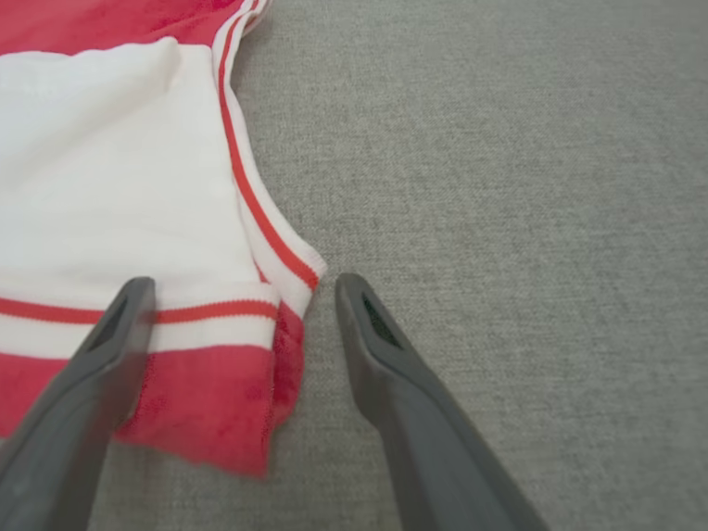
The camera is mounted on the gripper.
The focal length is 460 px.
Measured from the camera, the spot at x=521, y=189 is 14.7 cm away.
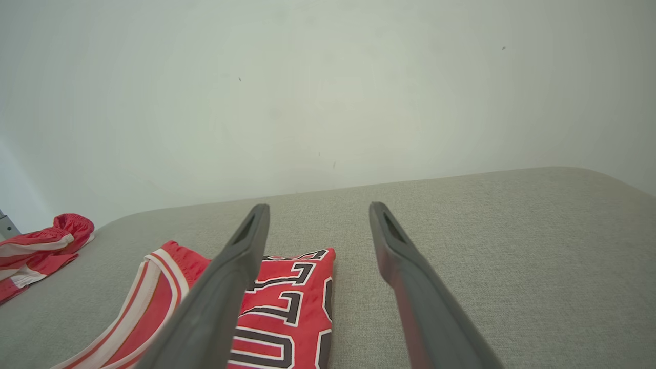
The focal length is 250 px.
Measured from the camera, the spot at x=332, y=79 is 55.2 cm away.
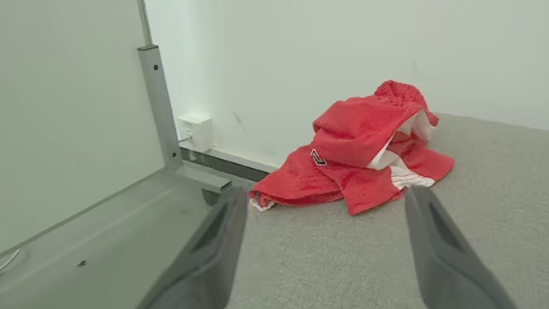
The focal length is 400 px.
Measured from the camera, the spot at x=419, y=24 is 68.4 cm away.
